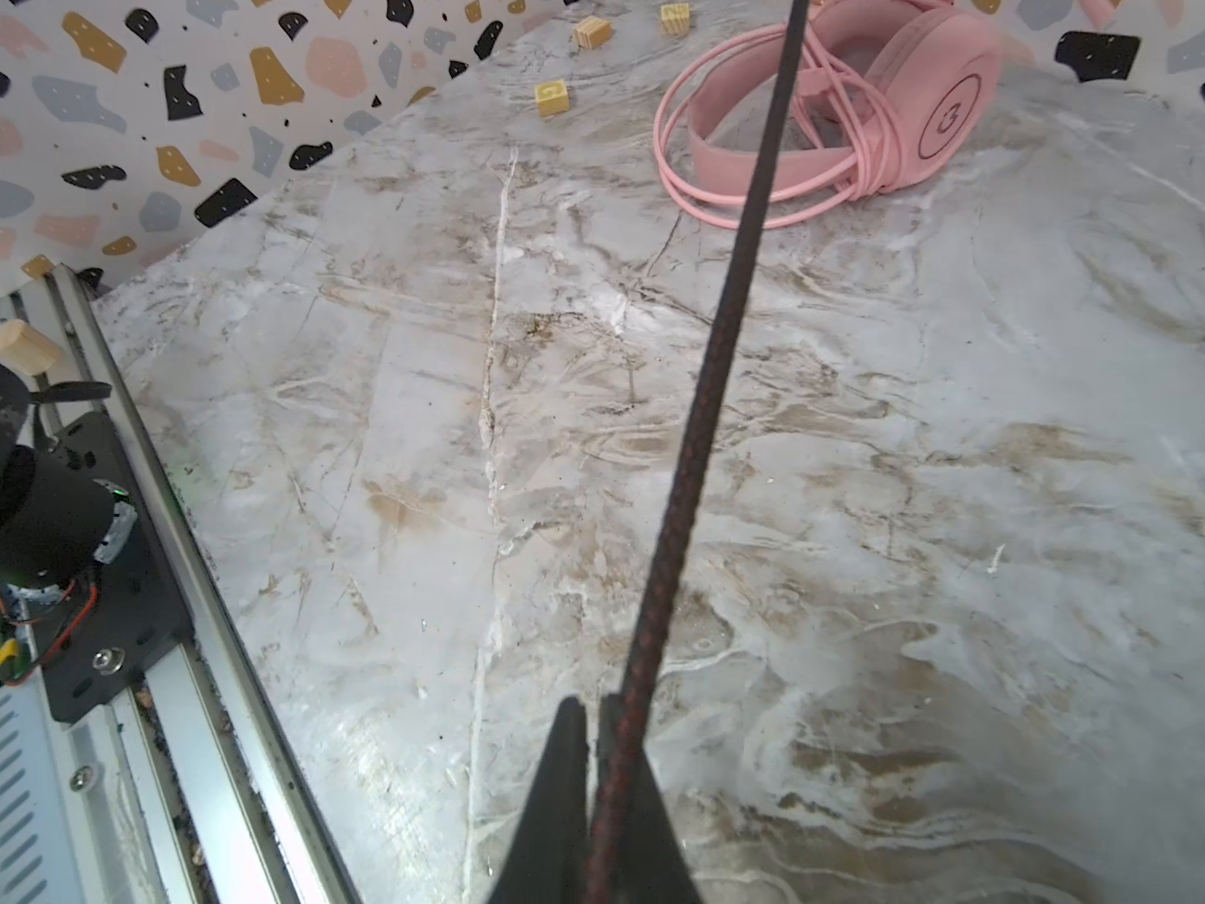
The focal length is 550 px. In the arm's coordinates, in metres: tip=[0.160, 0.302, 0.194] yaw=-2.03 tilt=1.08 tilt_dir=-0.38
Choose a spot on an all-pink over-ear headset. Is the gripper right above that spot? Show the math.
All-pink over-ear headset: pixel (905, 108)
Spot straight below the gripper: (651, 782)
Gap right in the image ≈ 0.188 m
Gap up in the image ≈ 0.328 m
Image right, in the arm's axes = (cos(yaw), sin(yaw)) = (cos(-2.03), sin(-2.03)) = (-0.443, -0.896)
Image up, in the arm's axes = (-sin(yaw), cos(yaw)) = (0.896, -0.443)
Move = gap right * image right + gap up * image up = 0.188 * (-0.443, -0.896) + 0.328 * (0.896, -0.443) = (0.211, -0.314) m
Goal = tip + move = (0.160, 0.302) + (0.211, -0.314) = (0.371, -0.012) m
Length of the move = sqrt(0.211^2 + (-0.314)^2) = 0.378 m
Lined up (within 0.02 m)? 0.378 >= 0.02, so no
